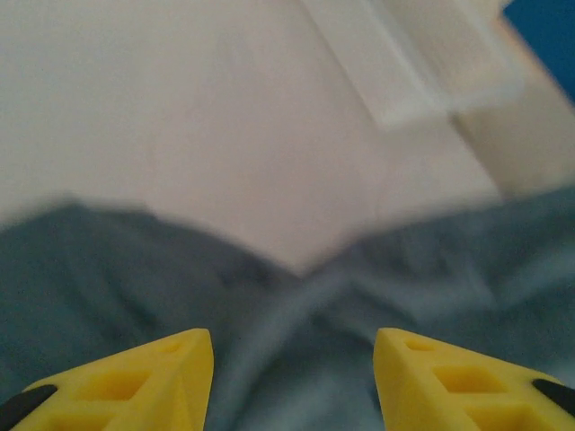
Operator: you're the gripper. is the cloth @ (x=99, y=283) less than 50cm from your fingertips?
Robot: Yes.
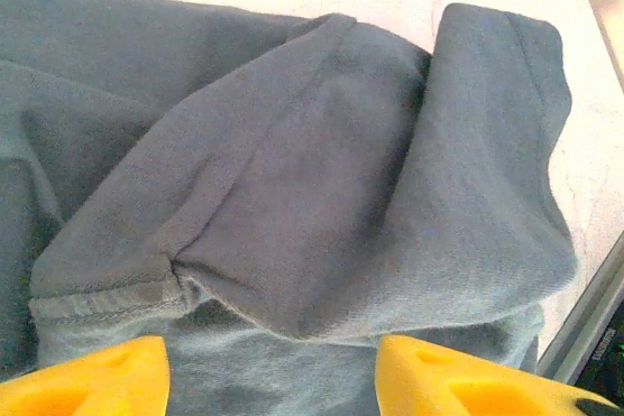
Operator: you're the gripper. is the cloth @ (x=268, y=192) less than 2cm from your fingertips?
Robot: No.
